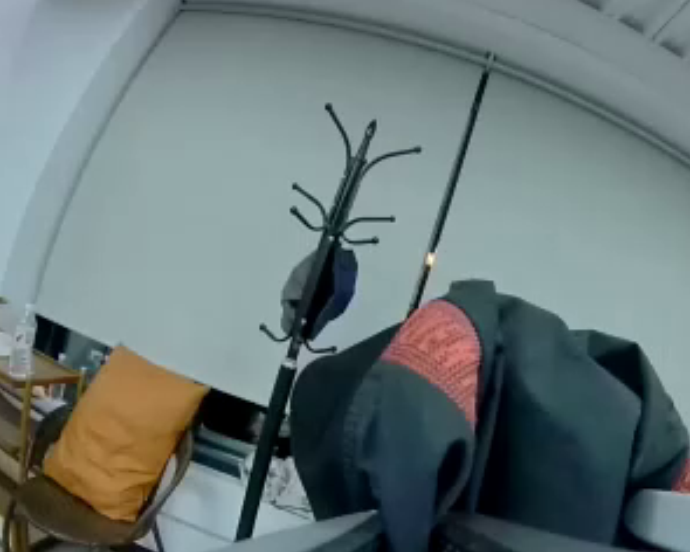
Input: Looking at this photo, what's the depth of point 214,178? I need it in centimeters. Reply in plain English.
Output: Roughly 157 cm from the viewpoint.
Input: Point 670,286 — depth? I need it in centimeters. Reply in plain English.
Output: Point 670,286 sits about 126 cm away.
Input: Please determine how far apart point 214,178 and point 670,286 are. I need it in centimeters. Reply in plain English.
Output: I'd say 216 cm.
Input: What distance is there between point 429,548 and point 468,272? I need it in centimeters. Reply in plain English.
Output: Around 137 cm, point to point.
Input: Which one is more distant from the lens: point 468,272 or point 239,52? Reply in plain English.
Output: Point 239,52 is deeper.
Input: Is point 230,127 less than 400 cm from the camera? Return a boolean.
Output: true
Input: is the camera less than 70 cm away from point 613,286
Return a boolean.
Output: false
